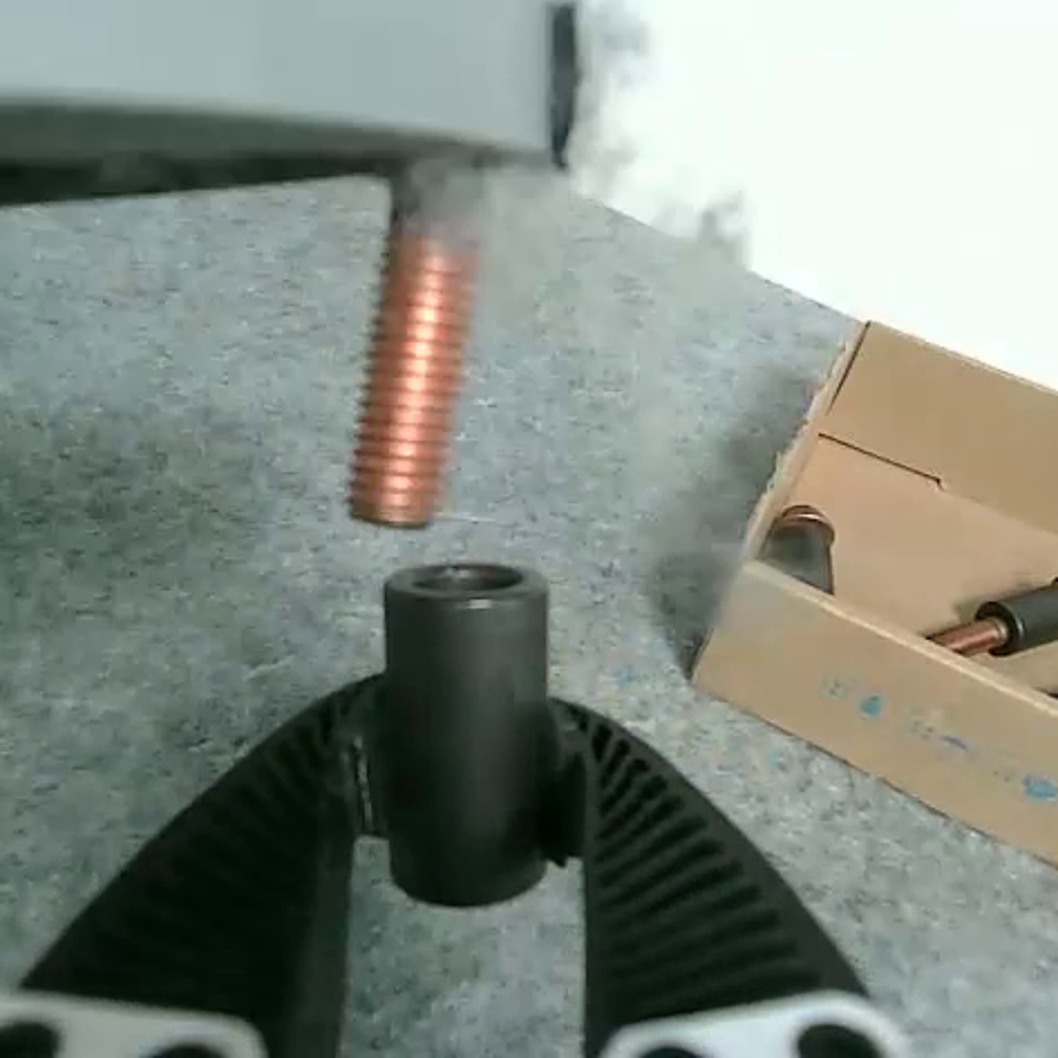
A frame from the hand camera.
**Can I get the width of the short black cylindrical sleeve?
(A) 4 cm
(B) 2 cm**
(B) 2 cm

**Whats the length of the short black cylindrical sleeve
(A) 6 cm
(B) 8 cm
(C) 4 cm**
(C) 4 cm

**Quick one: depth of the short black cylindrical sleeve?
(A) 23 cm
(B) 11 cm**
(B) 11 cm

